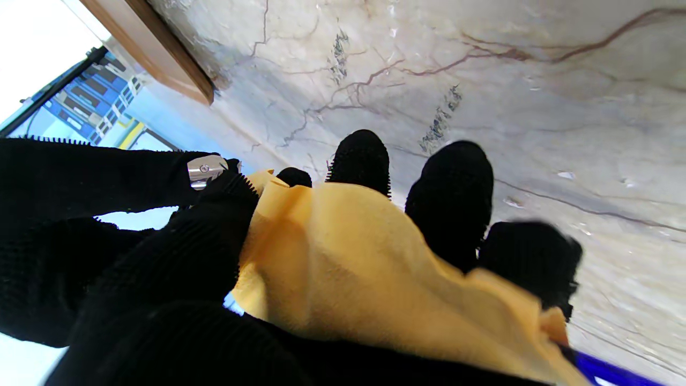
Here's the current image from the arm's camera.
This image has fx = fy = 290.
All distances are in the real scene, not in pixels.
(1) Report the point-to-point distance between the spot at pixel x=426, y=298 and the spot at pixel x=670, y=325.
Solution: Approx. 0.139 m
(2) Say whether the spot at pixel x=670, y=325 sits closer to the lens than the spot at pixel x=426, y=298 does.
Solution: No
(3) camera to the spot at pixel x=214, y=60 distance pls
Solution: Approx. 0.249 m
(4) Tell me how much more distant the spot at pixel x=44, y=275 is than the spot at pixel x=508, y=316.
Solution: Approx. 0.036 m
